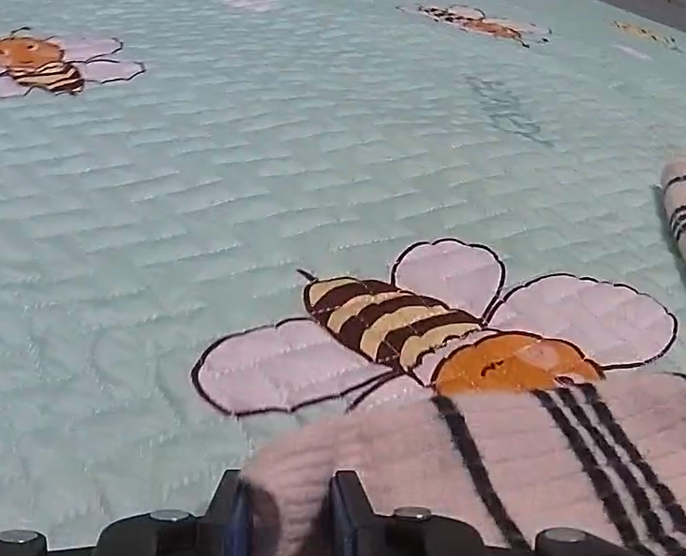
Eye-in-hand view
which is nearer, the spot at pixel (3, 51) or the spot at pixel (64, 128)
the spot at pixel (64, 128)
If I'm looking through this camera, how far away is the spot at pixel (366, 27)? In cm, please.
55.8 centimetres
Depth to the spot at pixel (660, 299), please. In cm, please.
28.8 centimetres
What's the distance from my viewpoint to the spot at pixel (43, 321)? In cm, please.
19.7 centimetres
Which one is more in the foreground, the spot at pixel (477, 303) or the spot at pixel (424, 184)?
the spot at pixel (477, 303)
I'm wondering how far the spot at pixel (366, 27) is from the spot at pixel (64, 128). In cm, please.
32.5 centimetres
